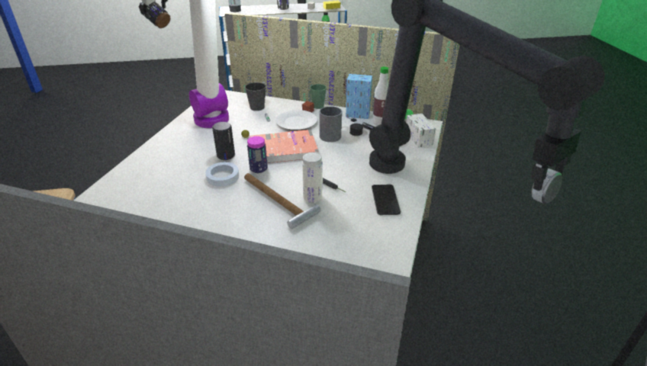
- How far does the camera sit from the jar at [312, 177]?
a. 1.33 m
b. 4.29 m
c. 2.39 m
- a. 1.33 m
- Is point [262, 158] nearer to the camera than point [500, 187], or the other way round?
a. point [262, 158]
b. point [500, 187]
- a. point [262, 158]
- Camera-to-plate at [296, 119] range?
a. 5.44 m
b. 1.84 m
c. 3.16 m
- b. 1.84 m
- If I drew a straight line from the plate at [296, 119] to the jar at [312, 177], how long would it be?
a. 0.56 m
b. 0.37 m
c. 0.24 m
d. 0.15 m
- a. 0.56 m
